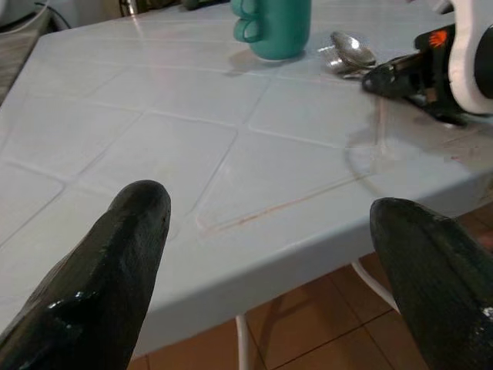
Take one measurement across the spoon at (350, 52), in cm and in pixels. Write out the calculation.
Physical span ≈ 2.5 cm
Opposite edges: (344, 60), (359, 41)
Span in the image = √((359 − 344)² + (60 − 41)²) = 24 px
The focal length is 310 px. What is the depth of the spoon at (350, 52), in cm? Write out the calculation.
Distance from the camera = focal length × physical span / span in the image = 310 × 2.5 / 24 = 32.3 cm
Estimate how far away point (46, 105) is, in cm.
35.9
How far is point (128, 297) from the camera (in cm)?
6.8
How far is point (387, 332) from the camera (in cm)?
80.3
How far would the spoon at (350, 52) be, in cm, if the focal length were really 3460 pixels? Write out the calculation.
Distance from the camera = focal length × physical span / span in the image = 3460 × 2.5 / 24 = 360.4 cm
